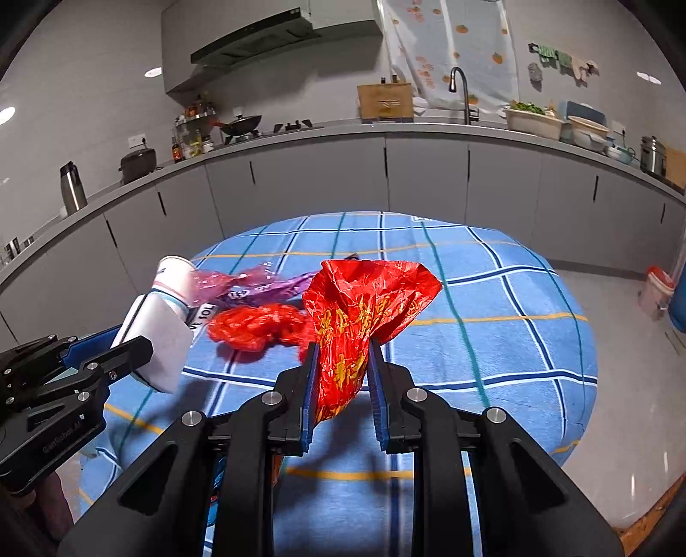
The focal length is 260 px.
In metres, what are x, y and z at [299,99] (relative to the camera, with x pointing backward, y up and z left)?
(-1.667, 1.389, 0.301)

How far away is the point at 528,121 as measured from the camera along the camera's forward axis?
3.130ft

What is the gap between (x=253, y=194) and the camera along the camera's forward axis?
1.62m

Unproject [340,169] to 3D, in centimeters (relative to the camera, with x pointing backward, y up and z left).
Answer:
(-137.1, 60.9, -0.8)

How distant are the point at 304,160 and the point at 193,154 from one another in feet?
3.26

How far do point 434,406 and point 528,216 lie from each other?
1545mm

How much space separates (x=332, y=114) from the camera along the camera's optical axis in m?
1.68

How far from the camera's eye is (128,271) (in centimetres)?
113.3

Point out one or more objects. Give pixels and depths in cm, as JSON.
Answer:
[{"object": "red wrapper", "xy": [365, 309], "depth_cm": 11.9}]

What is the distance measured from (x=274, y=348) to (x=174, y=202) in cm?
160.6

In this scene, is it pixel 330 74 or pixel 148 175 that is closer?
pixel 148 175

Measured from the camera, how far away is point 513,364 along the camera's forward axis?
0.20m

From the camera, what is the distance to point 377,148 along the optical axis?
1247 millimetres

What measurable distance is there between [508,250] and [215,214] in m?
1.92

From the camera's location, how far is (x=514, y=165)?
1.05 m

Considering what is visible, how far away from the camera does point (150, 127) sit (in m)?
1.49

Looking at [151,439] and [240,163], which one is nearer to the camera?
[151,439]

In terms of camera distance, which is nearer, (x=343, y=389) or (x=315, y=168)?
(x=343, y=389)
